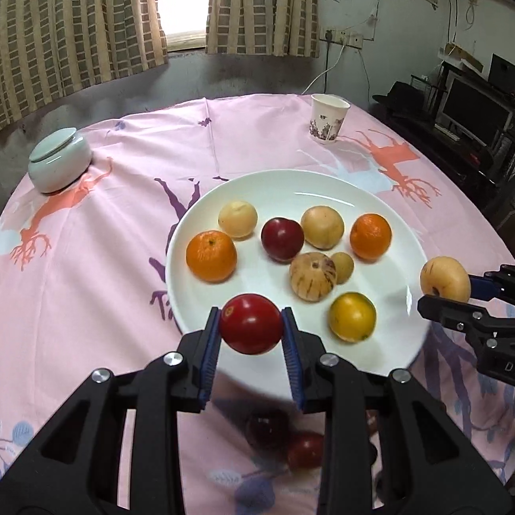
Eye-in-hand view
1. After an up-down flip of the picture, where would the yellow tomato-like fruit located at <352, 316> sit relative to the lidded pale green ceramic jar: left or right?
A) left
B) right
B
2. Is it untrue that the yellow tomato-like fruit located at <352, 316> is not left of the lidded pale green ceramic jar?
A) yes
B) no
B
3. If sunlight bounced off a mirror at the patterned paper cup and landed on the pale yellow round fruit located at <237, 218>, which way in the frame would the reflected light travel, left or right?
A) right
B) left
B
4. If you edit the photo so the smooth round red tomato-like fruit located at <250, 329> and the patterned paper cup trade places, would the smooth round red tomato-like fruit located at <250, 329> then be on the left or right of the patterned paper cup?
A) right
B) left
A
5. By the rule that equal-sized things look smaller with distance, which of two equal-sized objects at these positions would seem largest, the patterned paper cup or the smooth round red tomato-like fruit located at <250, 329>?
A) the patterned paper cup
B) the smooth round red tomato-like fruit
B
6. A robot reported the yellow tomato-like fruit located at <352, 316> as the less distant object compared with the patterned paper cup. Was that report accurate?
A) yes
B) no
A
